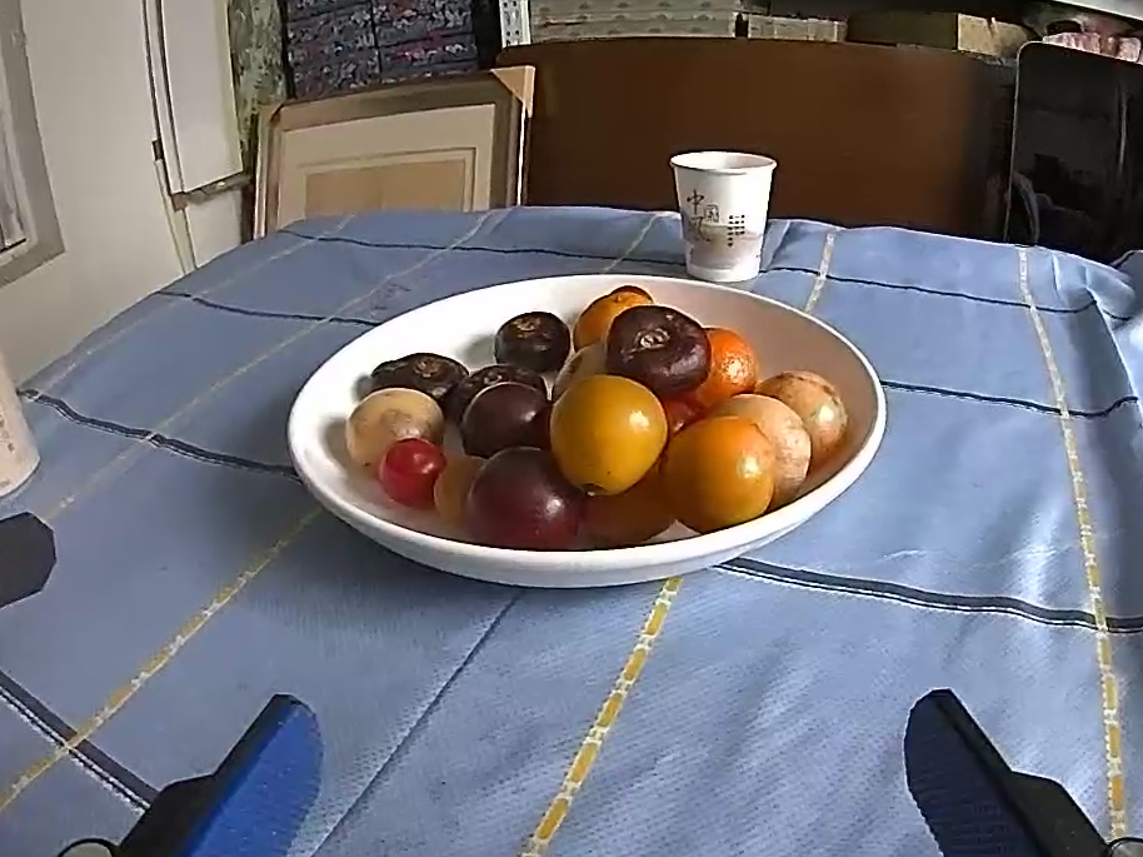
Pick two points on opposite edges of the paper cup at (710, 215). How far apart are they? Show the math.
Physical span: about 6.2 cm
Endpoints: (679, 213), (768, 219)
Apparent span = sqrt((768 - 679)^2 + (219 - 213)^2) = 89 px
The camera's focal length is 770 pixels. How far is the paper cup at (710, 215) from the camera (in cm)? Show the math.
Distance from the camera = focal length * physical span / apparent span = 770 * 6.2 / 89 = 53.6 cm
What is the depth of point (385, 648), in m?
0.25
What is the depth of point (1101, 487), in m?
0.31
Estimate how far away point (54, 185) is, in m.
1.09
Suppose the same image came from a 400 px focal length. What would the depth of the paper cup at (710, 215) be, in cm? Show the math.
Distance from the camera = focal length * physical span / apparent span = 400 * 6.2 / 89 = 27.9 cm
